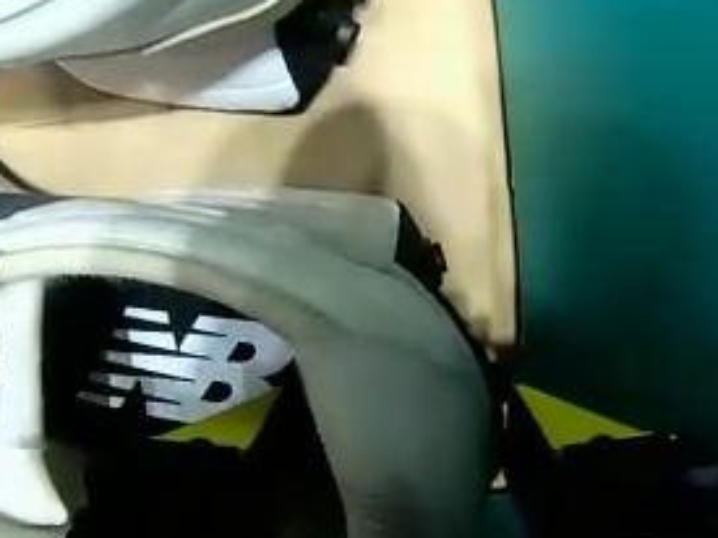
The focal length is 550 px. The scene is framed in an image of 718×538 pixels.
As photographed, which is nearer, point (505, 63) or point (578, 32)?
point (578, 32)

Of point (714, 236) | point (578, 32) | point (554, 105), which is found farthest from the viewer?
point (554, 105)

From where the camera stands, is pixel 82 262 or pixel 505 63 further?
pixel 505 63

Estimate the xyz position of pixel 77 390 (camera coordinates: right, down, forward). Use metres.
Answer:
(-0.075, 0.034, 0.133)

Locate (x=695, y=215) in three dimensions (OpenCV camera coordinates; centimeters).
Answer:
(5.5, -0.7, 7.9)

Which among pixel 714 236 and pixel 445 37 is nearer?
pixel 714 236

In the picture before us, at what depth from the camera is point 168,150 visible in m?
0.167

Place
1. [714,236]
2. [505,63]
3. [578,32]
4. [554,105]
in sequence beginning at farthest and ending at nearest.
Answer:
[505,63]
[554,105]
[578,32]
[714,236]

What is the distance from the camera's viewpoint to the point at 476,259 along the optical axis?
0.583 feet

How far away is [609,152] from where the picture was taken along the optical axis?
0.349 ft

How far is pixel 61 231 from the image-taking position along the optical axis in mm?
87

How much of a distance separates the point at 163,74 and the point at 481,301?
0.398 ft

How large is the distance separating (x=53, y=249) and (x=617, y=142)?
0.360ft

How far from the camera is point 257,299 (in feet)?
0.295

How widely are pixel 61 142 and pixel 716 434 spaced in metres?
0.195

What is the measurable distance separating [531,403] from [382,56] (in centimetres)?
11.6

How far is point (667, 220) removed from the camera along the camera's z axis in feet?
0.288

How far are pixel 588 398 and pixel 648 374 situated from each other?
3.2 centimetres

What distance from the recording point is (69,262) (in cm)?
8.8

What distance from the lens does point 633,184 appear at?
0.098 meters

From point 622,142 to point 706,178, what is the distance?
0.028 metres

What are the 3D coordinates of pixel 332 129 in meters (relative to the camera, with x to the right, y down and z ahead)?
(-0.008, -0.043, 0.169)

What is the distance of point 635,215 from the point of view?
0.326 feet
